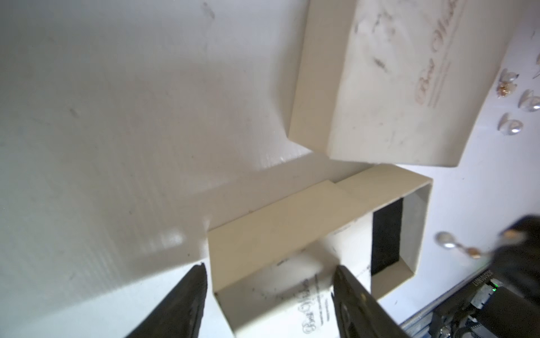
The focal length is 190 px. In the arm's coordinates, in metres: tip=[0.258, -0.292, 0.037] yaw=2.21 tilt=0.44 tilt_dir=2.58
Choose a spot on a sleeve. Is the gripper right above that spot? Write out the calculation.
Sleeve: at (277, 223)
Going straight down, the gripper lands at: (269, 274)
Offset right in the image ≈ 0.006 m
Offset up in the image ≈ 0.024 m
Image right, in the arm's axes = (cos(yaw), sin(yaw)) = (cos(2.21), sin(2.21)) = (-0.597, 0.803)
Image up, in the arm's axes = (-sin(yaw), cos(yaw)) = (-0.803, -0.597)
Move = offset right × image right + offset up × image up = 0.006 × (-0.597, 0.803) + 0.024 × (-0.803, -0.597) = (-0.023, -0.010) m
Target = tip + move = (0.258, -0.292) + (-0.023, -0.010) = (0.235, -0.302) m
Distance to move = √((-0.023)² + (-0.010)²) = 0.025 m
Lined up (within 0.02 m)? 0.025 ≥ 0.02, so no
